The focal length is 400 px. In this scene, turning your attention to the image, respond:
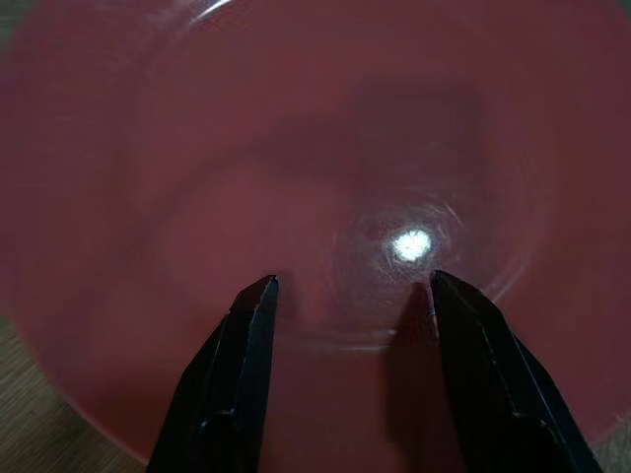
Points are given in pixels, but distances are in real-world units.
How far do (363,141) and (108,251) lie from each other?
8.2cm

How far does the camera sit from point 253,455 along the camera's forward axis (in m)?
0.079

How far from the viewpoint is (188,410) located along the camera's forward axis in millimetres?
67

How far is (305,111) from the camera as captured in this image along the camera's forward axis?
12.5 cm

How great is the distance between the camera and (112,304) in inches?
4.35

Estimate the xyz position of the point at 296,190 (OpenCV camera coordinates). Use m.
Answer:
(-0.007, -0.013, 0.120)

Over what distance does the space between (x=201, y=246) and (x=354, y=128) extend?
5.9 cm

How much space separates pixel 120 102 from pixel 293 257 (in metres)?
0.074

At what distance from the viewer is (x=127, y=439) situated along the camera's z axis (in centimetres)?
9.2

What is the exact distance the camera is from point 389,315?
121 mm

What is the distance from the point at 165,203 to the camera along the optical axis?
0.433ft

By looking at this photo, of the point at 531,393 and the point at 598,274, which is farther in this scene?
the point at 598,274

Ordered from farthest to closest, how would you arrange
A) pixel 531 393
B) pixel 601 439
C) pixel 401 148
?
1. pixel 401 148
2. pixel 601 439
3. pixel 531 393

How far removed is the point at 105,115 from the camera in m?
0.126

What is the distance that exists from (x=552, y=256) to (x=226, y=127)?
0.112m

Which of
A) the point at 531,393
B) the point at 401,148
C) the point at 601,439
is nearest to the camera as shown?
the point at 531,393

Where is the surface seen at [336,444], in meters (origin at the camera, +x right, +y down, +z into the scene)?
(0.005, 0.052, 0.099)

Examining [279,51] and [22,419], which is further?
[279,51]

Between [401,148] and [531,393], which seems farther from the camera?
[401,148]

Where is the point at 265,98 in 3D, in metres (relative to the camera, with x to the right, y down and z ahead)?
(-0.017, -0.043, 0.127)

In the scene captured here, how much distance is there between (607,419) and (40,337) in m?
0.139

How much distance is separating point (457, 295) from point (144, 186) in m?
0.102

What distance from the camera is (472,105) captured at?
13.0 centimetres
